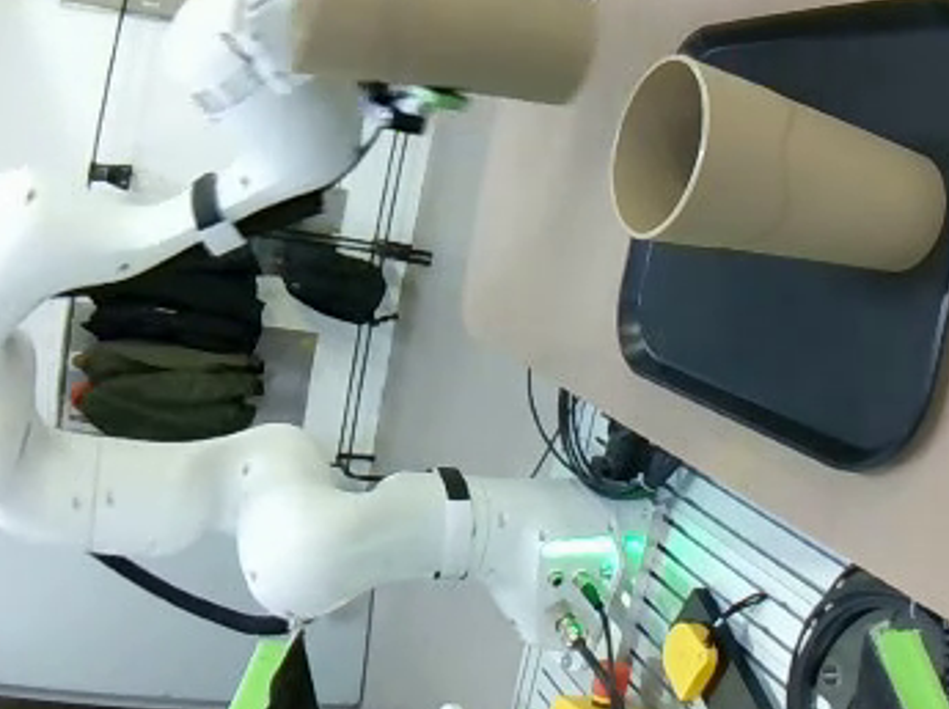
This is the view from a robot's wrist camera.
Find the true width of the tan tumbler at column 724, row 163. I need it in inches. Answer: Something like 2.9 inches.
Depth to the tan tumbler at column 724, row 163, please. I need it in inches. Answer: About 16.3 inches.
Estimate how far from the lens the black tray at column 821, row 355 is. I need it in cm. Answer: I'd say 57.0 centimetres.
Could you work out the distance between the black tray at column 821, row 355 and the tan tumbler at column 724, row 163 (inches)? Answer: About 7.6 inches.
